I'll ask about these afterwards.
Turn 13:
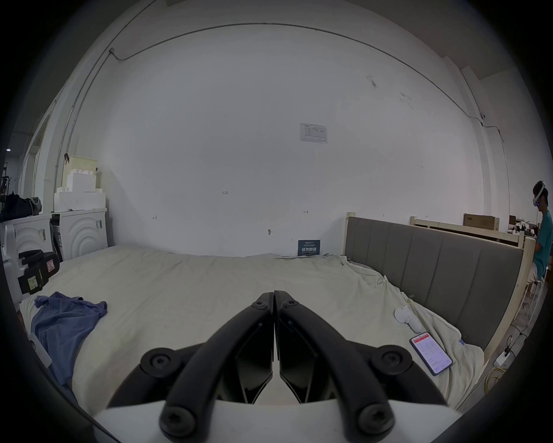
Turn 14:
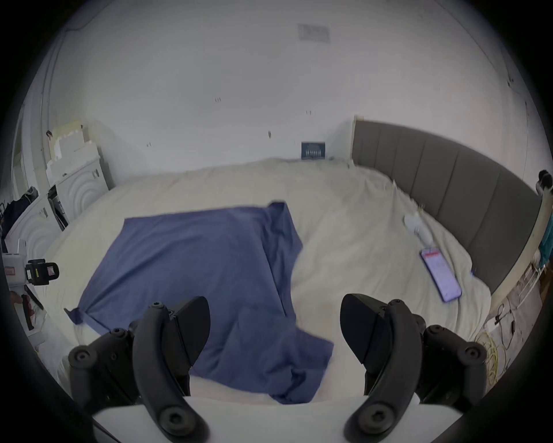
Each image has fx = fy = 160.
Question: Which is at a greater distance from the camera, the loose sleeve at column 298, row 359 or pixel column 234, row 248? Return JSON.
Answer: {"result": "pixel column 234, row 248"}

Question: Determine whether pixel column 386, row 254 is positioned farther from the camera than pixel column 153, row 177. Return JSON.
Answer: {"result": false}

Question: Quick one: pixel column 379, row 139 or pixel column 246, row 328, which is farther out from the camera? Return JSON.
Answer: {"result": "pixel column 379, row 139"}

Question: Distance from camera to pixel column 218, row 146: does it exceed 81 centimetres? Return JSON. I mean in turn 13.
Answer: {"result": true}

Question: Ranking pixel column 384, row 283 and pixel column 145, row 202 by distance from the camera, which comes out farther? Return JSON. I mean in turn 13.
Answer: {"result": "pixel column 145, row 202"}

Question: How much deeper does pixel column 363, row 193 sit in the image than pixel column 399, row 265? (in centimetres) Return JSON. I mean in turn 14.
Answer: {"result_cm": 26}

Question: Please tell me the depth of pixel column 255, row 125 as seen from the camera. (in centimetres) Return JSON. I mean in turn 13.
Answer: {"result_cm": 113}

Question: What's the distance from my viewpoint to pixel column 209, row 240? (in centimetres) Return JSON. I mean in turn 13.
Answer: {"result_cm": 119}

